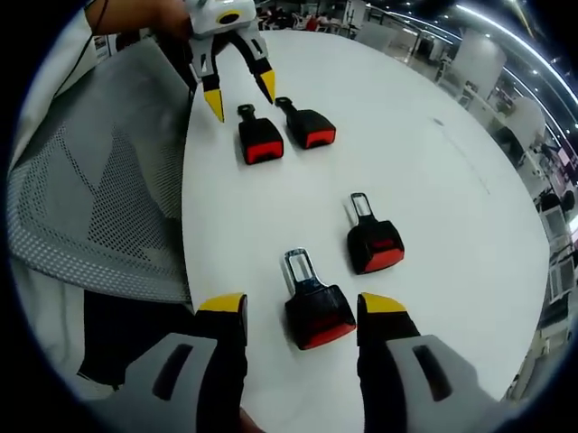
What is the depth value of point (149, 253) in m? Digits only. 0.144
how far away is point (198, 254) from the camera in this shot
Report lengths in m. Digits only. 0.171
What distance separates point (372, 98) from the camera in m? Digits only. 0.390
For this image, determine the depth of point (155, 280). Report lengths in m. Digits only. 0.132
